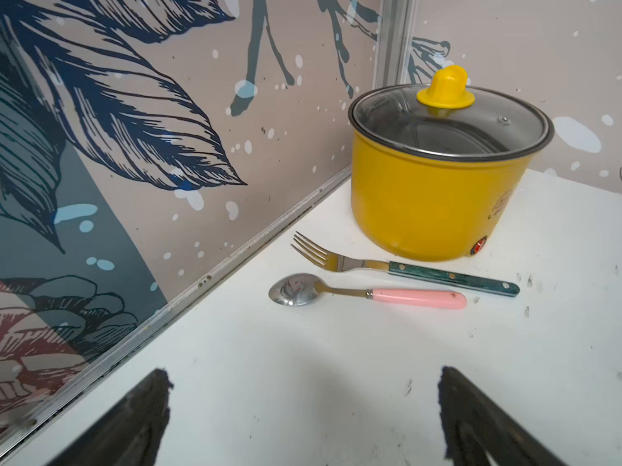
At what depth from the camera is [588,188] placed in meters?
0.380

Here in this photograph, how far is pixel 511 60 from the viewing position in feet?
1.289

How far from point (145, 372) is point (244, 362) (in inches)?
3.22

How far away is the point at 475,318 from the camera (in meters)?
0.253

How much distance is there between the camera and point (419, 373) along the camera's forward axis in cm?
22.2

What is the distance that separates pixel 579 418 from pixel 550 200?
0.260 m

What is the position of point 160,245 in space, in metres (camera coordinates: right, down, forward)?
(-0.162, 0.013, 0.295)

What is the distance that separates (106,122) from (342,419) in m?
0.279

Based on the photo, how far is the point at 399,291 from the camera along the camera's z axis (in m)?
0.266

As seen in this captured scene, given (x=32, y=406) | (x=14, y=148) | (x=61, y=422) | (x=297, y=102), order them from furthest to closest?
1. (x=297, y=102)
2. (x=32, y=406)
3. (x=61, y=422)
4. (x=14, y=148)

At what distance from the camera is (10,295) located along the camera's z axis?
21.2cm

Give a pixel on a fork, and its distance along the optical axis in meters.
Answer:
[401,266], 0.283 meters

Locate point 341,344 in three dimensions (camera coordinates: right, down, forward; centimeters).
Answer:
(2.5, 8.7, 24.0)

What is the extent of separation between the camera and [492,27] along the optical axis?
386 mm

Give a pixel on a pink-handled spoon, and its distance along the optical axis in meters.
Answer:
(371, 294), 0.267 meters

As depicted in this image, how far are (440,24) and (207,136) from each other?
1.273 ft

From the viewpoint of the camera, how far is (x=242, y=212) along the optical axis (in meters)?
0.367

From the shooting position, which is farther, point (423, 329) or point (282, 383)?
point (423, 329)

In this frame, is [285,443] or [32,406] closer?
[285,443]
